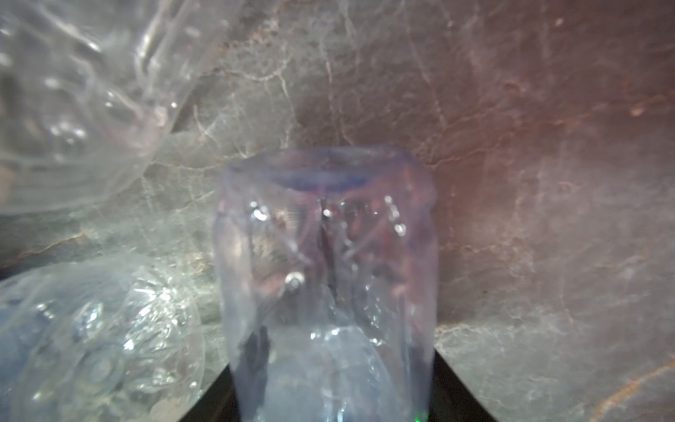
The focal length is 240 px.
How far from the camera would you say the point at (610,222) is? ~91mm
Find the depth of the point at (478,76). ~76mm
what depth is the point at (175,57) at ~73mm
In this picture, how far from the camera is the point at (158,155)? ~82mm
Depth reading at the point at (143,39)? ~72mm
camera to the point at (556,122) distance pls ~80mm
Depth reading at the point at (591,28)? ~72mm
How far is the point at (610,222) located from the point at (556,122)? ~46mm
